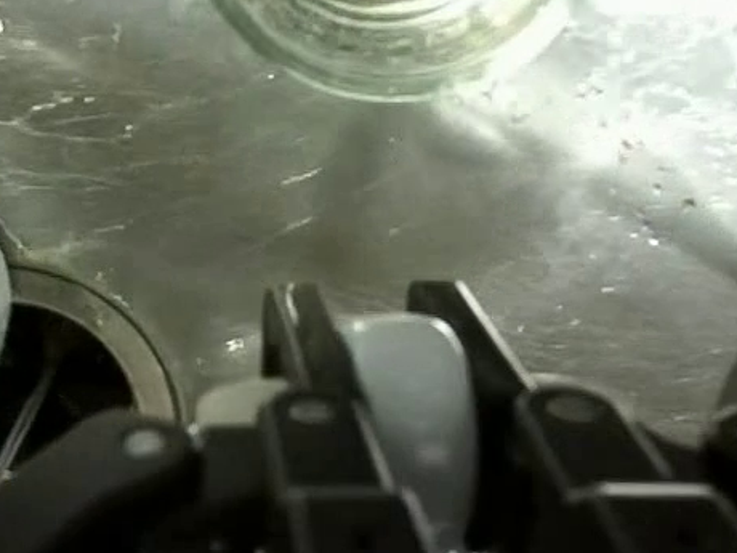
Input: Quick one: the point at x=297, y=100 nearer the lens than the point at x=471, y=379?
Output: no
Input: Quick one: the point at x=378, y=133 nearer the lens than the point at x=475, y=361?
Output: no
Input: Quick one: the point at x=635, y=305 nearer the lens than the point at x=388, y=500?
Output: no
Input: What is the distance between the point at x=297, y=100 and the point at x=378, y=133, measured point to point?
Output: 28 mm
Input: depth from camera for the point at x=583, y=60
Output: 367 mm
Input: How far is the point at x=583, y=60 to the point at x=388, y=500?
Output: 286 mm
Input: dist the point at x=471, y=379 to the point at x=475, y=361?
Output: 3 mm
